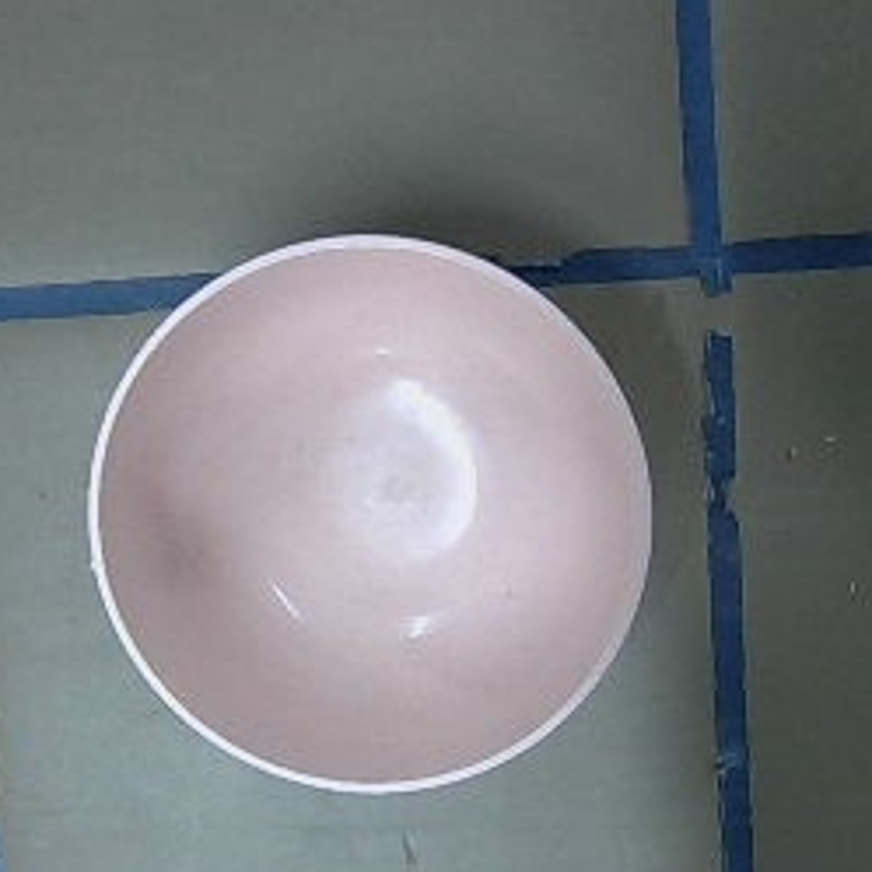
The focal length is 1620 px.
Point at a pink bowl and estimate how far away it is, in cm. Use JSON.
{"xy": [372, 471], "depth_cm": 48.7}
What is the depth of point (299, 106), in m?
0.475
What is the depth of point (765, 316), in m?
0.486
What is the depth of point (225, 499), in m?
0.480
